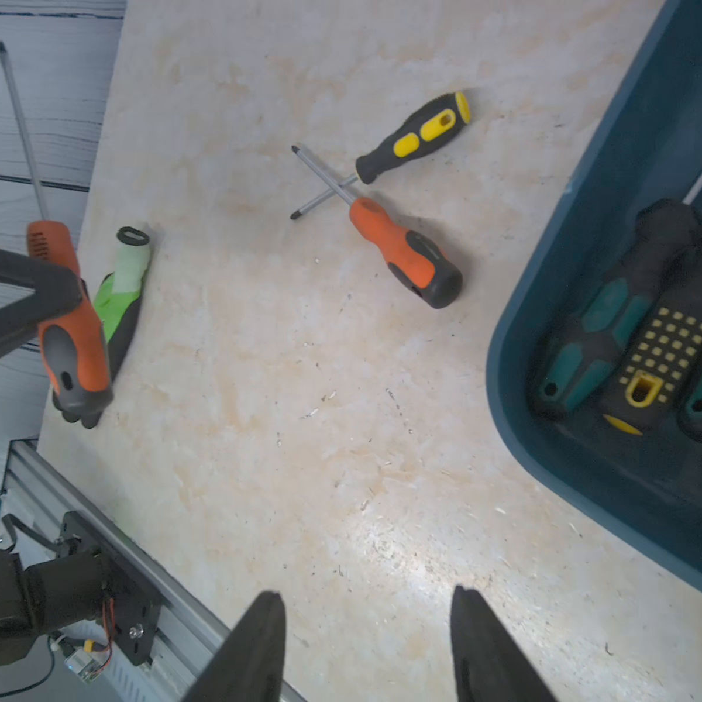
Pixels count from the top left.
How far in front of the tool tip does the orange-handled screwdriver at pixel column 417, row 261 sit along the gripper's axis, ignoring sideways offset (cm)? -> 17.8 centimetres
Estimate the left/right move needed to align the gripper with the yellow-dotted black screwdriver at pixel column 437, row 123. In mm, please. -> Right: 40 millimetres
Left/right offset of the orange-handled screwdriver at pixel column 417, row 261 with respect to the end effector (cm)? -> Right: 2.8 centimetres
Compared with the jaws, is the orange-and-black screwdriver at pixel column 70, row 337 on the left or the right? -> Left
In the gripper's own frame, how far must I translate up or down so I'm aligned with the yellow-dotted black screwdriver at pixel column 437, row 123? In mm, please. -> Up: 108 millimetres
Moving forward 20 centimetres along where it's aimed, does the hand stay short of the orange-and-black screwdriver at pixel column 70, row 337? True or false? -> False
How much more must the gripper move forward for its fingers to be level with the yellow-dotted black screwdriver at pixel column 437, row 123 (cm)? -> 22.2 centimetres
